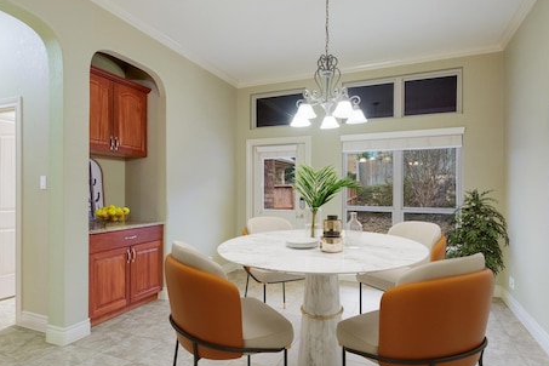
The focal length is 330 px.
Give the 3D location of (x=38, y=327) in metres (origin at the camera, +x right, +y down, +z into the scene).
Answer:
(-2.04, 1.25, 2.78)

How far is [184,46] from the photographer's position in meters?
3.82

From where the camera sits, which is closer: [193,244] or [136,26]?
[136,26]

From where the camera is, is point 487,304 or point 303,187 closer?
point 487,304

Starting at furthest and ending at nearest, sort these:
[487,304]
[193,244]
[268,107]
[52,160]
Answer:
[268,107], [193,244], [52,160], [487,304]

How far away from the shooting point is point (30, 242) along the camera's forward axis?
9.30 feet

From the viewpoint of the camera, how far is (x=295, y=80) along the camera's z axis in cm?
484

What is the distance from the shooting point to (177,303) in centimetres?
153

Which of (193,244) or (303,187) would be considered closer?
(303,187)

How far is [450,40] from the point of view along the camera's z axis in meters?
3.72

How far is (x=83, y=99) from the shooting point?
2.71 m

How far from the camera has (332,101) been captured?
8.24ft

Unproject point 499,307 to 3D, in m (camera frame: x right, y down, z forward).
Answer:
(2.34, 1.29, 3.48)

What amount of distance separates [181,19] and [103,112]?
3.83 feet

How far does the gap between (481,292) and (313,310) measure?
0.96 m

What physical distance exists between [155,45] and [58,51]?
45.1 inches

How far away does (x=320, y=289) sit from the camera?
200 cm

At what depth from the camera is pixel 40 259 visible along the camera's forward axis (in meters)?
2.77

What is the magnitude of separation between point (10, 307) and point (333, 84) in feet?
14.9

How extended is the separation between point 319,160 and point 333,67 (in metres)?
2.24

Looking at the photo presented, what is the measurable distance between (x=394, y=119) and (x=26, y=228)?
13.6ft

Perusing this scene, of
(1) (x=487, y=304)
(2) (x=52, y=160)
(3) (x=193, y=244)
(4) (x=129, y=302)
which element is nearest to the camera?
(1) (x=487, y=304)

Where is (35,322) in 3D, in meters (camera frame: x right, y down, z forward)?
(-2.07, 1.21, 2.79)
